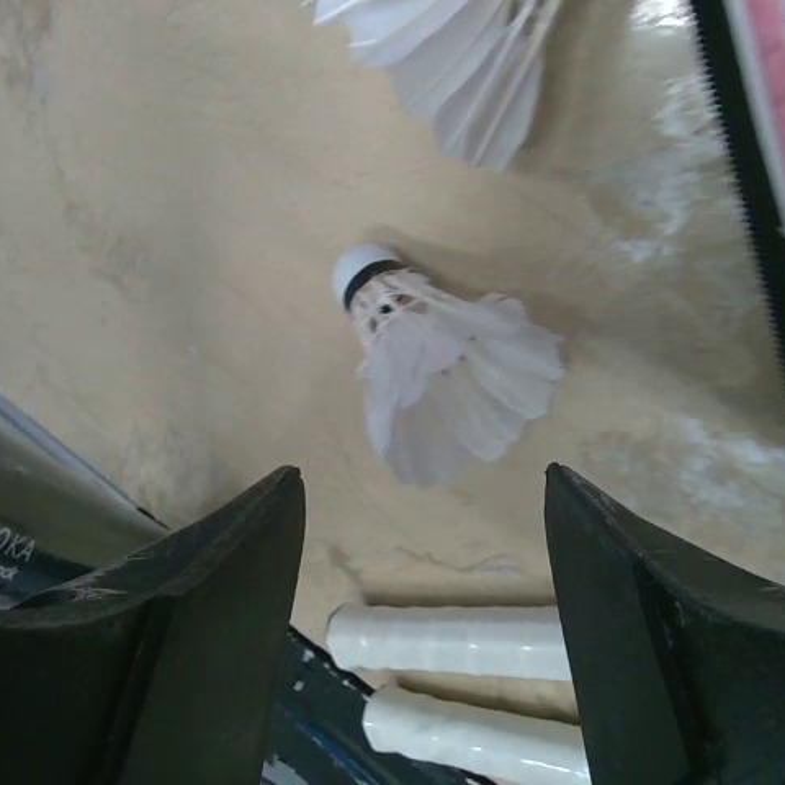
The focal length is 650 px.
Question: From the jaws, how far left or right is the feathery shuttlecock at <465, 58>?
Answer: Right by 1.0 centimetres.

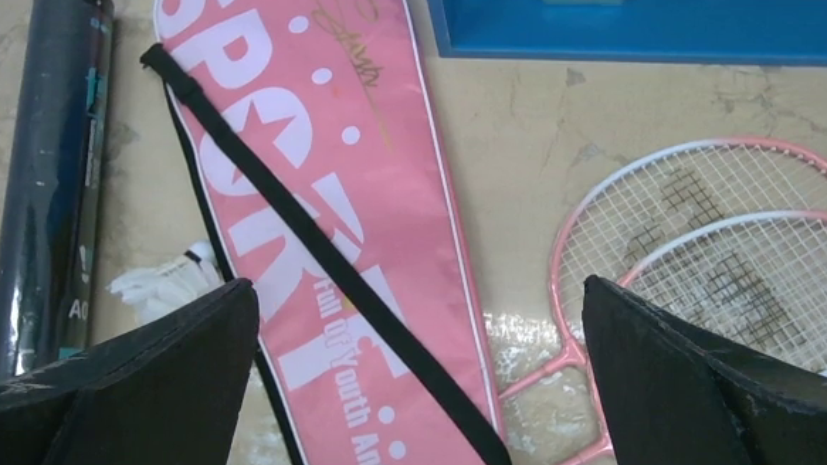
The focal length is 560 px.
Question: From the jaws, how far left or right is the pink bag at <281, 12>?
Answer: Left by 13.0 centimetres.

